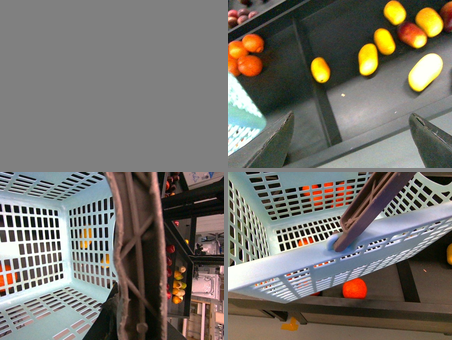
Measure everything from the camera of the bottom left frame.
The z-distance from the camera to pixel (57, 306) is 27.5 cm.
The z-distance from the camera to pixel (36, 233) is 29.1 cm.
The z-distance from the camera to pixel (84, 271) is 33.1 cm.
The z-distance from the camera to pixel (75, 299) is 30.1 cm.
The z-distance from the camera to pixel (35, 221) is 28.7 cm.
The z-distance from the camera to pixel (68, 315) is 25.5 cm.
